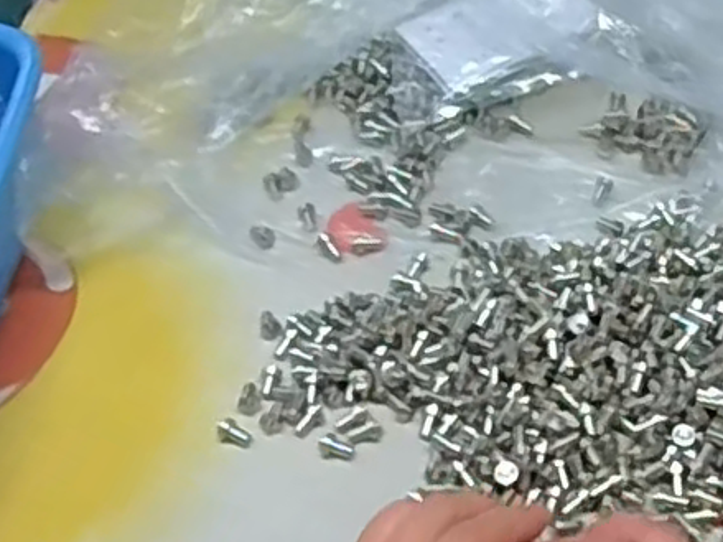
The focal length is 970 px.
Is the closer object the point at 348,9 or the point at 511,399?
the point at 511,399

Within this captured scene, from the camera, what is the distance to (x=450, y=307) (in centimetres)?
48.1

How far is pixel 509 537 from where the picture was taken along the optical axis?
1.177 feet

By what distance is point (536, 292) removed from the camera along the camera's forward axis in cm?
46.7

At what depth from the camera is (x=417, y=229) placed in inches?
20.82

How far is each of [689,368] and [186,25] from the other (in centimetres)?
36.6

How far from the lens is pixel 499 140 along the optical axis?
1.851ft

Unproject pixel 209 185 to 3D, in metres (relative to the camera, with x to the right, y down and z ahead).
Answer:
(-0.080, -0.047, 0.558)

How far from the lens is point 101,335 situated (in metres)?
0.517

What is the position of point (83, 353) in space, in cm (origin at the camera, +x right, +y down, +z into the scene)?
(-13.5, 4.1, 51.2)

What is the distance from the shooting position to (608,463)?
1.336ft

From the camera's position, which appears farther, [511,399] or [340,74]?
[340,74]

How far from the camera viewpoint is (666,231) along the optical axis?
1.609 ft

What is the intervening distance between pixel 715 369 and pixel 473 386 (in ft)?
0.367

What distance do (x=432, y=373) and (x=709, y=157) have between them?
19.9cm

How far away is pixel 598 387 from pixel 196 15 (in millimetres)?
343

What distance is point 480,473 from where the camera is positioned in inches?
16.48

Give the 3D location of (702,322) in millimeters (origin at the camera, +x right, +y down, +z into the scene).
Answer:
(161, 24, 437)

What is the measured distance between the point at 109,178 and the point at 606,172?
265 millimetres

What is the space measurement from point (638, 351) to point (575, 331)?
3.1 centimetres
